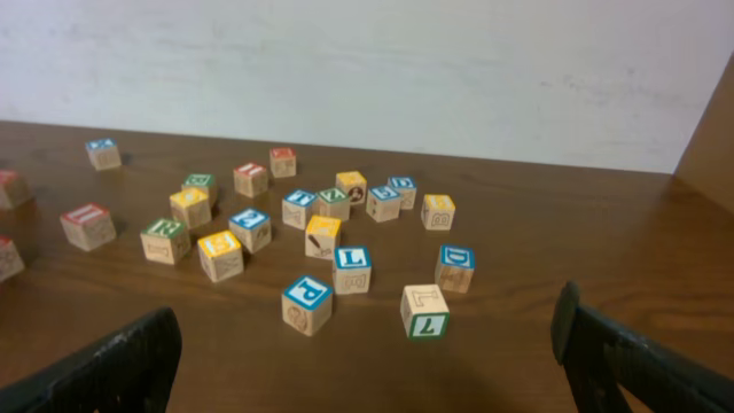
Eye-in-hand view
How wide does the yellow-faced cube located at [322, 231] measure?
roughly 34 millimeters
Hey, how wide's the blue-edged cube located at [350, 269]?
roughly 33 millimeters
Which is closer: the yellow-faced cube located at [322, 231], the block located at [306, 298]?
the block
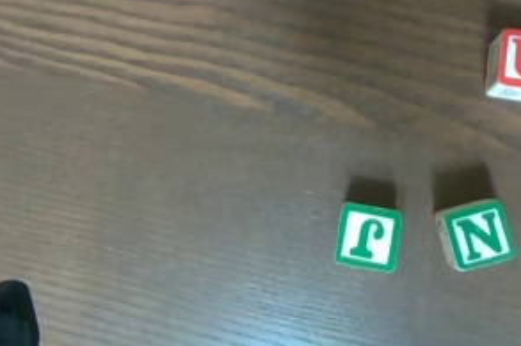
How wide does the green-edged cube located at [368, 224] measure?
roughly 31 millimeters
